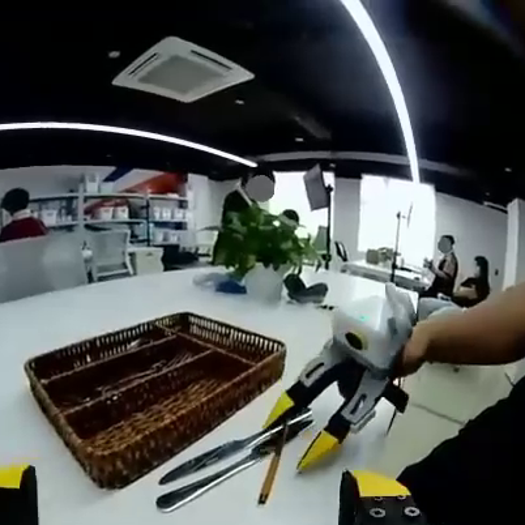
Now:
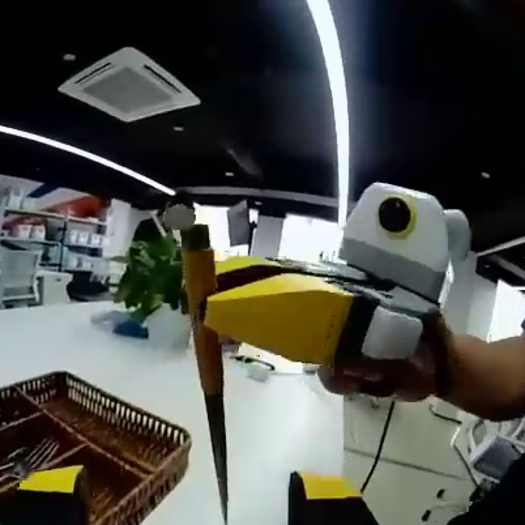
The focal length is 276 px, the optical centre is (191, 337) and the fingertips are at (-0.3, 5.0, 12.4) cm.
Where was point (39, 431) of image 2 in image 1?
[175, 348]
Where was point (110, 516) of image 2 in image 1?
[230, 386]
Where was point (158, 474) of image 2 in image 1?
[265, 364]
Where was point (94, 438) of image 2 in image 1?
[219, 346]
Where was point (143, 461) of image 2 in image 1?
[253, 361]
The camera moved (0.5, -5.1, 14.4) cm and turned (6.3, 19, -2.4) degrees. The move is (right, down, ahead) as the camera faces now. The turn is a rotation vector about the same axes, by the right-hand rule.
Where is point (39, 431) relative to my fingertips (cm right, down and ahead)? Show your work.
Match in image 1: (175, 348)
Lens distortion: too large to triangulate
Depth by eye: about 29.1 cm
Right of the camera: about -18.8 cm
Down from the camera: about 11.6 cm
Offset = (right, down, depth) - fingertips = (-18.8, 11.6, 29.1) - (-0.3, 5.0, 12.4) = (-18.5, 6.6, 16.7) cm
If I closed now, would that point be between the fingertips? no
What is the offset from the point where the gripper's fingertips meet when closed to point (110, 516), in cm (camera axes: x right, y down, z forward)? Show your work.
Match in image 1: (230, 386)
Lens distortion: too large to triangulate
Depth by eye: about 17.8 cm
Right of the camera: about -6.4 cm
Down from the camera: about 14.1 cm
Offset = (right, down, depth) - fingertips = (-6.4, 14.1, 17.8) - (-0.3, 5.0, 12.4) = (-6.1, 9.1, 5.4) cm
If I closed now, would that point be between the fingertips? no
